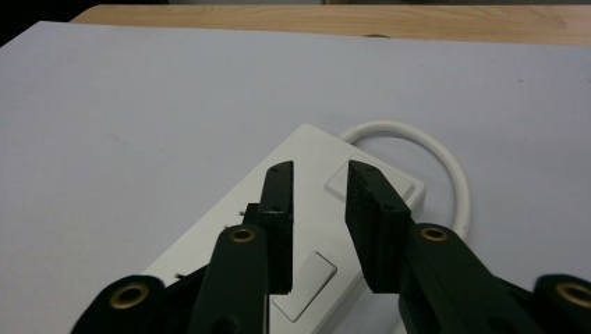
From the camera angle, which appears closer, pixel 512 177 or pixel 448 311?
pixel 448 311

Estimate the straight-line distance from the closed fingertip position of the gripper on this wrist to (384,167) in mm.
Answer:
62

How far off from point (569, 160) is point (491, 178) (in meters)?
0.043

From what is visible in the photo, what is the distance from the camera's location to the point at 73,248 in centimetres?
20.4

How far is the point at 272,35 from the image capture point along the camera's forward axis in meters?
0.311

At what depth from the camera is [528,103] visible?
0.195m

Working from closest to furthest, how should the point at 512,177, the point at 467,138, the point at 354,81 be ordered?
the point at 512,177
the point at 467,138
the point at 354,81

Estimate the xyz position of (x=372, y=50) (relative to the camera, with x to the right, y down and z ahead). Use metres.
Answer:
(0.068, -0.101, 0.261)

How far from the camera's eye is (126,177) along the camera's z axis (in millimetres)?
233

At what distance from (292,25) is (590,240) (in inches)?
12.75

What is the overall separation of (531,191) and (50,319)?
28.1 centimetres

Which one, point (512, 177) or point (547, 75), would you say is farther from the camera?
point (547, 75)

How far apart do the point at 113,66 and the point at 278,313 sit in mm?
347

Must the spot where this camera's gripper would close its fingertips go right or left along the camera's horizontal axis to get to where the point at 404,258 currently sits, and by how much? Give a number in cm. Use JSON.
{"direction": "right", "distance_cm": 1.8}

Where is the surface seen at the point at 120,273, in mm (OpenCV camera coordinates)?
(-107, 65, 184)

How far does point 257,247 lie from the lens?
68 millimetres

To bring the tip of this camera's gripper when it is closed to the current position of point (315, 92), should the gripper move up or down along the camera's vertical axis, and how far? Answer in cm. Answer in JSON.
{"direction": "up", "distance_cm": 6.9}

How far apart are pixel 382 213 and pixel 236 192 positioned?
0.111 meters

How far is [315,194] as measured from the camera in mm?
159

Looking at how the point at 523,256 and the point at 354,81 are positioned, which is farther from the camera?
the point at 354,81

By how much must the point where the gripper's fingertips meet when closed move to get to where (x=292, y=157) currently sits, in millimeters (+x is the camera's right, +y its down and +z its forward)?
(-10, -14, 65)

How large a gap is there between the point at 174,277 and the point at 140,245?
0.201 ft

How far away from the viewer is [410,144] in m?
0.196

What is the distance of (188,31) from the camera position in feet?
1.174

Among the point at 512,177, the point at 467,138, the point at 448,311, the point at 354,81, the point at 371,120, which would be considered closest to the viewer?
the point at 448,311

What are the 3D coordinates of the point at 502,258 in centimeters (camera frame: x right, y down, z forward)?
(10.1, 4.4, 14.5)

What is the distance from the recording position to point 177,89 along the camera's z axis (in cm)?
28.9
